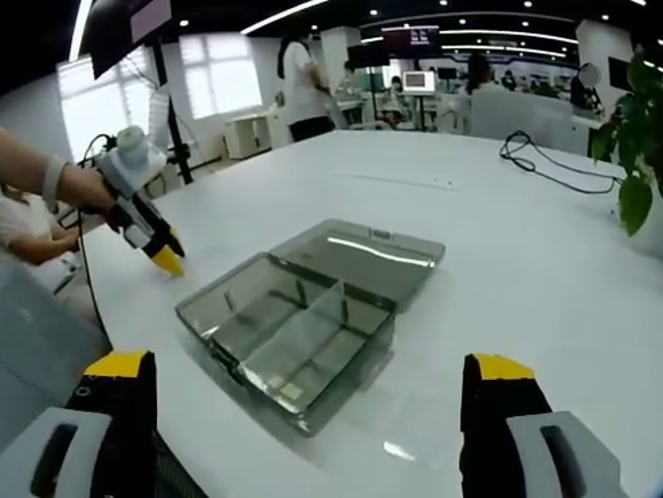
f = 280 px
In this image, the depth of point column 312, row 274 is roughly 10 inches.
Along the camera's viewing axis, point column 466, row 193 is 19 inches out.
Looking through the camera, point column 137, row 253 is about 17 inches away.
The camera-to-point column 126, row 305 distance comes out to 12 inches.
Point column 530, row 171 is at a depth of 22 inches.
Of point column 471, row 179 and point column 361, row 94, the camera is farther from point column 361, row 94.
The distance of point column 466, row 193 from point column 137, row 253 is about 24 inches.
